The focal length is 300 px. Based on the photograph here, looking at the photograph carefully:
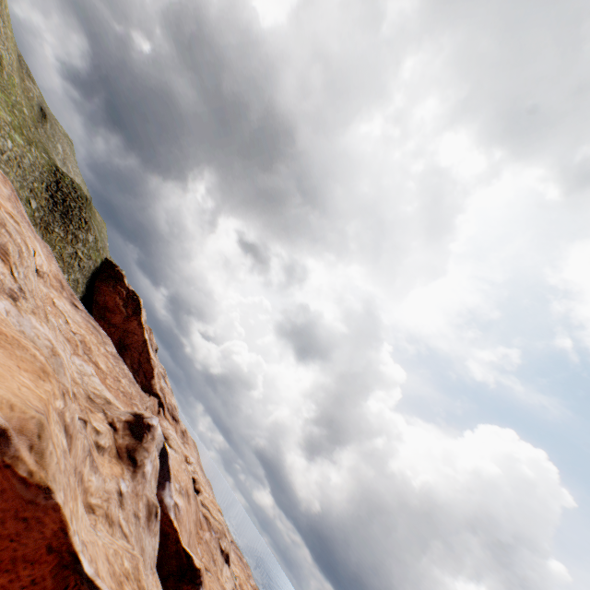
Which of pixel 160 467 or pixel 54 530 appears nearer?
pixel 54 530

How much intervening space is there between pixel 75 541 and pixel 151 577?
15504 mm

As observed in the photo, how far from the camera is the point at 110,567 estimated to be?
11797 millimetres

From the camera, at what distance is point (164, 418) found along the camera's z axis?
51.4 metres

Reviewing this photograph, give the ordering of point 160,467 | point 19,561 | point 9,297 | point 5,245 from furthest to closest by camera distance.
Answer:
1. point 160,467
2. point 5,245
3. point 9,297
4. point 19,561

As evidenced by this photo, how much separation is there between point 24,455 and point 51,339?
487 inches

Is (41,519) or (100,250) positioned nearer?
(41,519)

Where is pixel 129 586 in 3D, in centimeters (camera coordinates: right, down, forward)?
(-705, 1243, 1257)

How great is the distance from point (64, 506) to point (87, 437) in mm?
9624

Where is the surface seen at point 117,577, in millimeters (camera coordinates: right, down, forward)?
(-7191, 11449, 11953)

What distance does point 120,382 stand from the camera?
3047 cm

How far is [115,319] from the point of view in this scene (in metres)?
48.2

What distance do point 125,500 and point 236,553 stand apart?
4922cm

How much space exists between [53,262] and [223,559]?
39798 mm

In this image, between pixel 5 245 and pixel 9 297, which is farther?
pixel 5 245

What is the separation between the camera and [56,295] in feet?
99.7

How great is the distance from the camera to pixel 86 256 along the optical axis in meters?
46.4

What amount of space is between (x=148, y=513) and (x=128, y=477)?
3.28m

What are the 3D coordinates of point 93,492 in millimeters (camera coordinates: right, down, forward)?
(-10450, 10259, 15305)

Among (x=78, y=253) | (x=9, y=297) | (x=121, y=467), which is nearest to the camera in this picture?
(x=9, y=297)

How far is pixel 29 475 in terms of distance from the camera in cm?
727

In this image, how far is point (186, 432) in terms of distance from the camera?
5797 centimetres

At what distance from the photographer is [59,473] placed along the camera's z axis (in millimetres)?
8195
